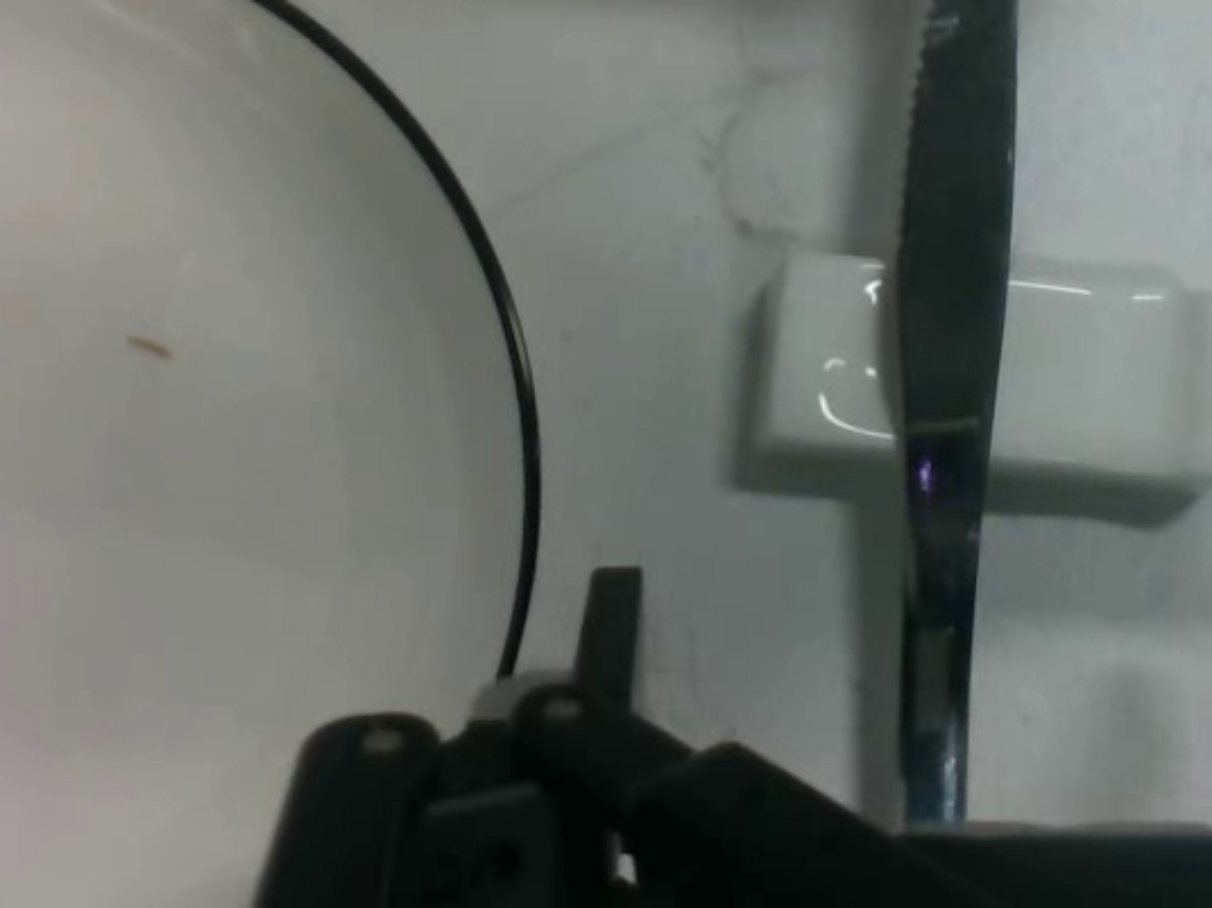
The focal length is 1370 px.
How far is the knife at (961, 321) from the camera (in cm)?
20.7
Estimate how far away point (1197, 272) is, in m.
0.225
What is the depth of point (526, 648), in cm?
21.1
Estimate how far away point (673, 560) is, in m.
0.215
